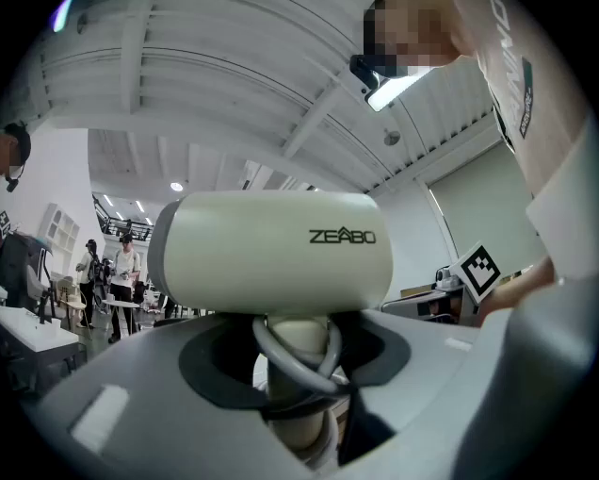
Pixel (395, 256) lies at roughly 2.30 m from the camera.
From the viewpoint of this photo, pixel (319, 105) is 1.08 m away.
Measured in 3D, the distance from pixel (245, 269) to pixel (379, 176) is 2.97 m.
